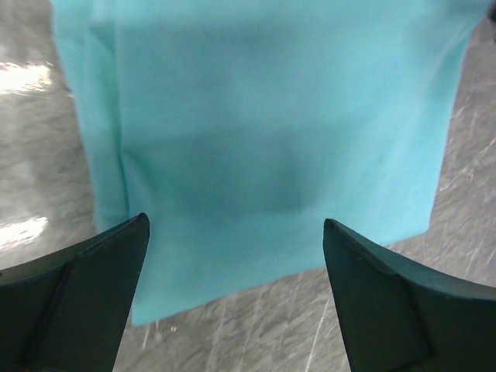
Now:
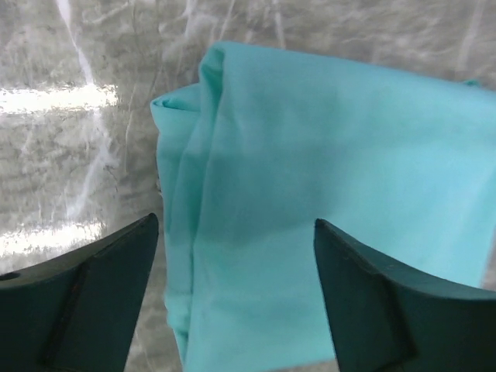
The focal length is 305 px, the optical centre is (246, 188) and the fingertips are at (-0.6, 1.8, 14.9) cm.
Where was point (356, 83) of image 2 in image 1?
out of view
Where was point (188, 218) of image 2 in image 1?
[108, 119]
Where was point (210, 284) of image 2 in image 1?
[150, 200]
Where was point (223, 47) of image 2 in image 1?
out of view
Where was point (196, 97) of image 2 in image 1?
out of view
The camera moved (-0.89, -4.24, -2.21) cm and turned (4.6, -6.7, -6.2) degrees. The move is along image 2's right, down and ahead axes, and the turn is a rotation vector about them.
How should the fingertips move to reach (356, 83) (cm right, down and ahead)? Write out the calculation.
Same point in image 1: out of view, so can't triangulate
Depth ≈ 15.1 cm
Right of the camera = (x − centre x) × depth ÷ focal length = (356 − 246) × 15.1 ÷ 305 = 5.4 cm
Down from the camera = (y − centre y) × depth ÷ focal length = (83 − 188) × 15.1 ÷ 305 = -5.2 cm
From the fingertips = (right, down, depth) − fingertips = (5.4, -5.2, 15.1) − (-0.6, 1.8, 14.9) = (6.0, -7.0, 0.2) cm
Would the fingertips close on that exact spot? no
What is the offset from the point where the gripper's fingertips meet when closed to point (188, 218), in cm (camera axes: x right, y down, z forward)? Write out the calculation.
Same point in image 1: (108, 119)
Lens distortion: small
With the camera's turn undone = (108, 119) rotated by (-4.6, 6.7, 6.2) degrees = (157, 135)
Parallax in y = 135 − 218 = -83 px
Pixels from centre = 135 − 188 = -53 px
Depth = (focal length × move down − pixels from centre × move ahead) ÷ parallax = (305 × (-4.24) − (-53) × (-2.21)) ÷ (-83) = (-1293.2 − 117.13) ÷ (-83) = -1410.33 ÷ (-83) = 17.0 cm
Right of the camera = (x − centre x) × depth ÷ focal length = (188 − 246) × 17.0 ÷ 305 = -3.2 cm
Down from the camera = (y − centre y) × depth ÷ focal length = (218 − 188) × 17.0 ÷ 305 = 1.7 cm
From the fingertips = (right, down, depth) − fingertips = (-3.2, 1.7, 17.0) − (-0.6, 1.8, 14.9) = (-2.6, -0.1, 2.1) cm
Would the fingertips close on that exact spot? maybe
